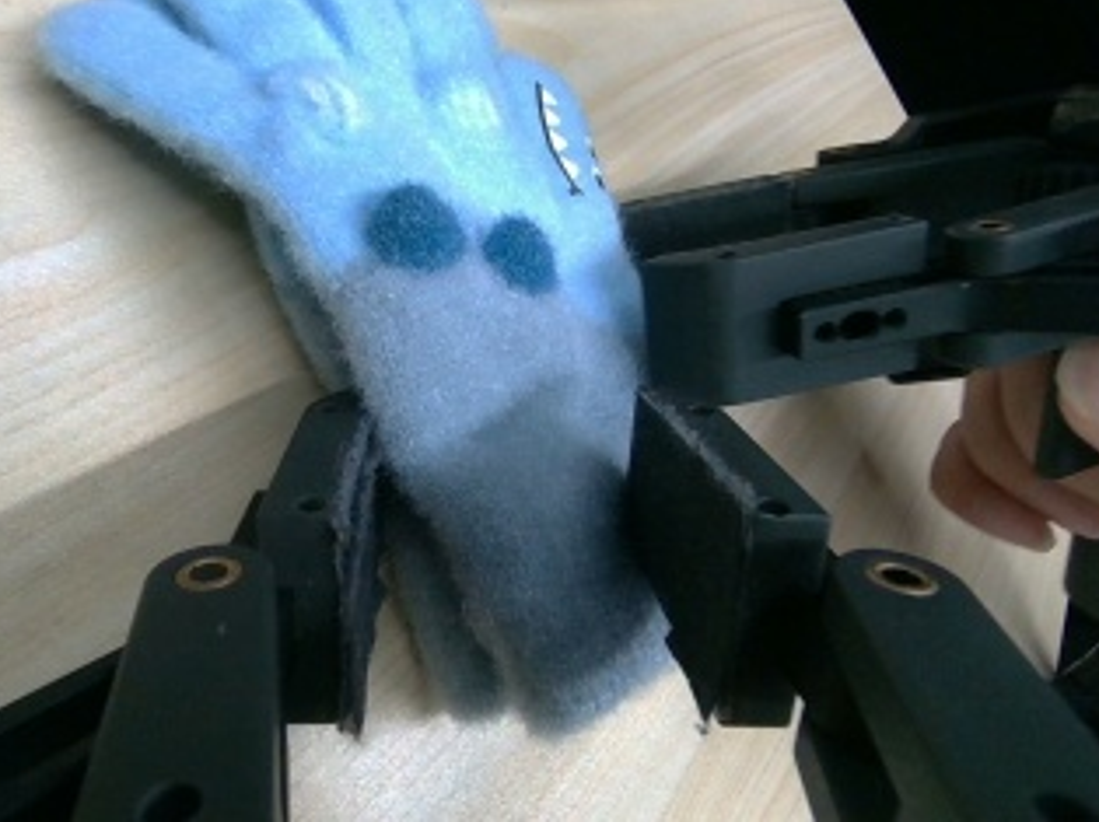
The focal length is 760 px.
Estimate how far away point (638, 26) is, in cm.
20.1
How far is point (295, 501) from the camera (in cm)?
6.8
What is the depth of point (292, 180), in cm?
8.2
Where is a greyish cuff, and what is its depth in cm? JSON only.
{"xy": [523, 543], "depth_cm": 8.4}
